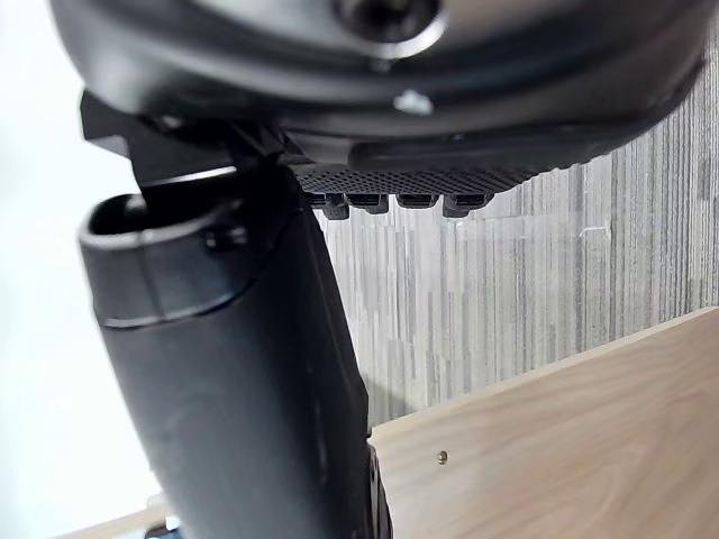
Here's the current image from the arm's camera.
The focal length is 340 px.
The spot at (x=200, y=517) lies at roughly 6 cm from the camera.
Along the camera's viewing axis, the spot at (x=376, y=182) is 8 cm out.
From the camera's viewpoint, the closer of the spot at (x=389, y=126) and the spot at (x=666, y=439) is the spot at (x=389, y=126).
